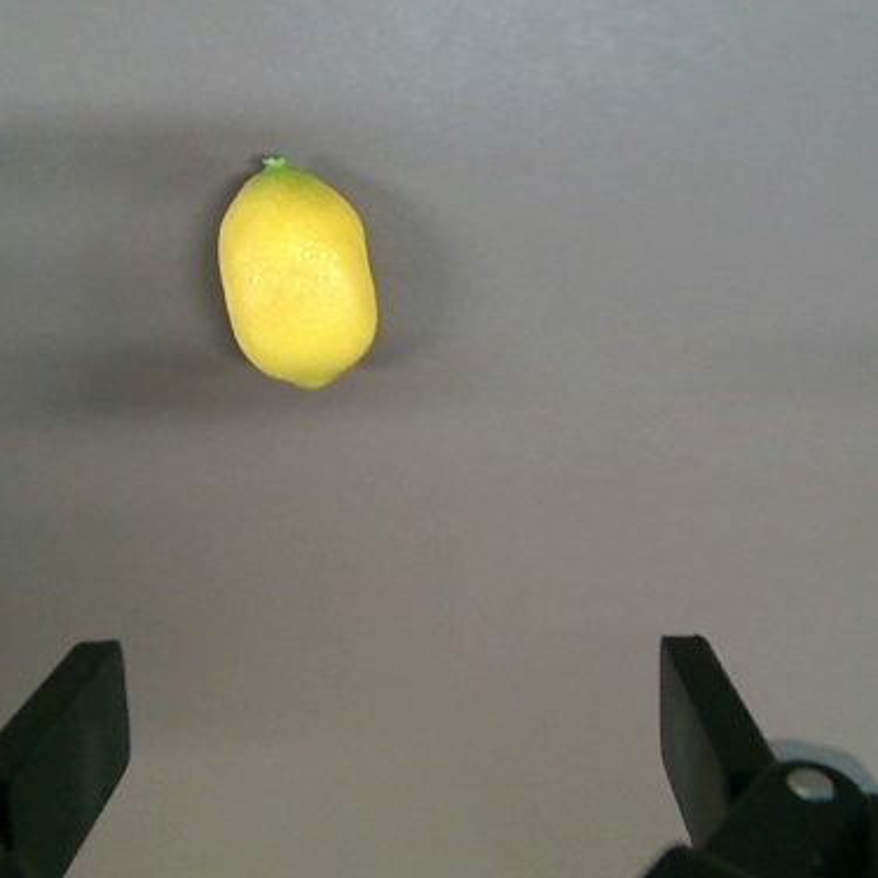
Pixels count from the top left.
With respect to the gripper, is the lemon @ 296,275 located on the left or on the right? Tell me briefly. Relative to the gripper, the lemon @ 296,275 is on the left.
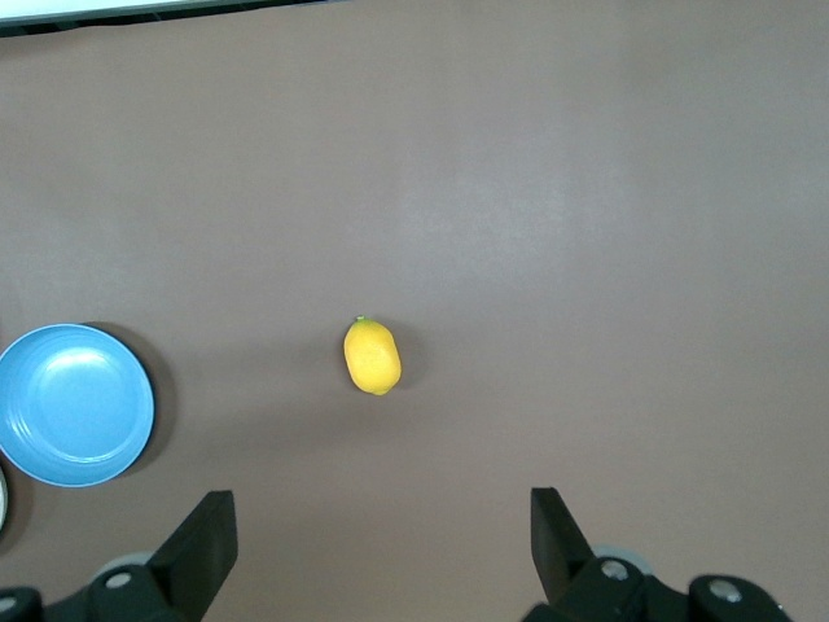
With respect to the gripper, is the lemon @ 372,358 located on the left or on the right? Tell me briefly. Relative to the gripper, the lemon @ 372,358 is on the left.
